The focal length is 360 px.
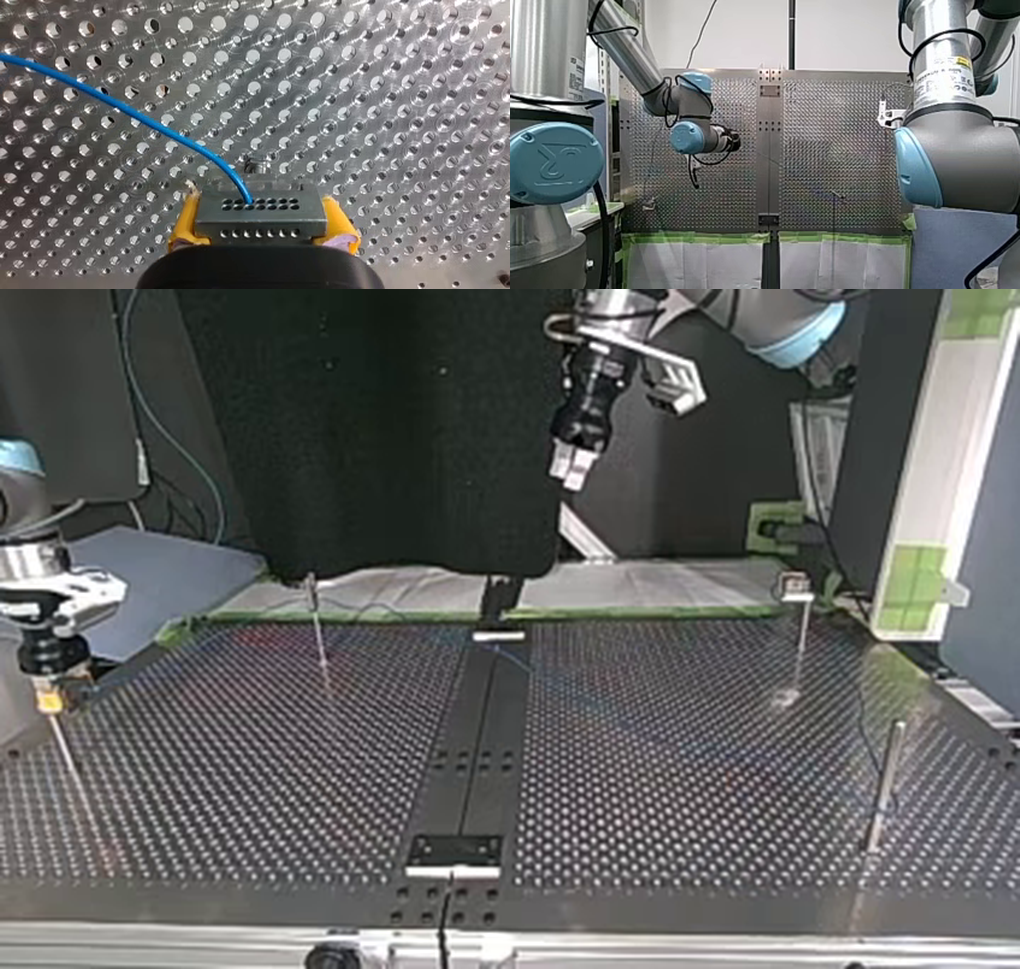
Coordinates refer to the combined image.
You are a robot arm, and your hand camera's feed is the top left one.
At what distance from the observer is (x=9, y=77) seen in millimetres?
233

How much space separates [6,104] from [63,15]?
7.4cm

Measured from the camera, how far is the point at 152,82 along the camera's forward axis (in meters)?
0.24

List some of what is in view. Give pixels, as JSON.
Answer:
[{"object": "thin blue cable", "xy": [122, 107]}, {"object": "small metal connector", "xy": [261, 213]}]

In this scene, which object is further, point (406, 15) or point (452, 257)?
point (452, 257)

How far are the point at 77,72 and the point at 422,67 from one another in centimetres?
22.1

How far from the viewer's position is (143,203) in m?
0.28

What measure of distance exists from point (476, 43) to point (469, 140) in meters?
0.07

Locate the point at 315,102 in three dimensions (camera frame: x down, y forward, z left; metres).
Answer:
(-0.035, 0.243, -0.040)

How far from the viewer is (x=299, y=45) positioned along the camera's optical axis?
8.92 inches

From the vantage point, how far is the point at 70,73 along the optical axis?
233 mm

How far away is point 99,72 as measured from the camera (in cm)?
23.2

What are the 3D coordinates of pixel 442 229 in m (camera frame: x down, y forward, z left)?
(0.059, 0.289, -0.148)

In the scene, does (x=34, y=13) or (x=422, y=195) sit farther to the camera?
(x=422, y=195)

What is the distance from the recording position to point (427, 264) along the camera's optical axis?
305 mm

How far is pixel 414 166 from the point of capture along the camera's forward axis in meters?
0.27

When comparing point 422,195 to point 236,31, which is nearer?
point 236,31

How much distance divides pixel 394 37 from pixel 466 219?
0.16m
